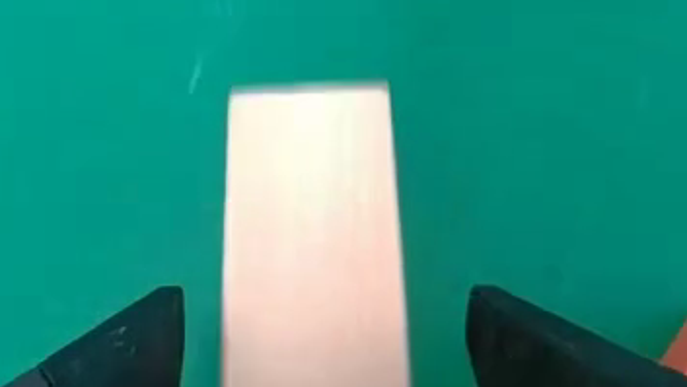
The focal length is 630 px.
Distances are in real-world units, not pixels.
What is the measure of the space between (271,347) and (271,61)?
81 millimetres

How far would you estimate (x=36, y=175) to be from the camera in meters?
0.142

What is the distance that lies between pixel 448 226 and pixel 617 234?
0.035 m

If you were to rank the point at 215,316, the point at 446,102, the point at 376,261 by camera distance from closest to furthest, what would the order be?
the point at 376,261
the point at 215,316
the point at 446,102

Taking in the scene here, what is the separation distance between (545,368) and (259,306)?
0.043 meters

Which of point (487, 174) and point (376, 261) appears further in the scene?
point (487, 174)

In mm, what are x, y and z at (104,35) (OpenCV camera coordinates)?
(-62, -41, 158)

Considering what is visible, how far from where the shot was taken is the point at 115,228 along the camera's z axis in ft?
0.452

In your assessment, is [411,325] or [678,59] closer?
[411,325]

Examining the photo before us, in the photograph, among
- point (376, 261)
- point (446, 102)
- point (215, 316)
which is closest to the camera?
point (376, 261)

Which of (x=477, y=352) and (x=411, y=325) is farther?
(x=411, y=325)

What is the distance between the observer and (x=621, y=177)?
14.4 centimetres

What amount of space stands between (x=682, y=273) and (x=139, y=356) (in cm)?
11.1

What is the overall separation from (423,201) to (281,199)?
0.147 feet

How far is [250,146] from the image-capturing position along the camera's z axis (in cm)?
11.0

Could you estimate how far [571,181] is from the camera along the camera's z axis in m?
0.144

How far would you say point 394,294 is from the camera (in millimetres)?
101

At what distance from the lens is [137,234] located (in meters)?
0.137

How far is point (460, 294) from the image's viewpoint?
0.133 m

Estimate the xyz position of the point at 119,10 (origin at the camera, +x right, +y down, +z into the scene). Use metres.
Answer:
(-0.059, -0.048, 0.161)

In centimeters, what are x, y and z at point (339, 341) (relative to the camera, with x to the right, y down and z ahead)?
(-0.1, 2.3, 9.9)

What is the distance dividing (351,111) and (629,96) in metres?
0.075

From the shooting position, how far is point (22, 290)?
131 mm
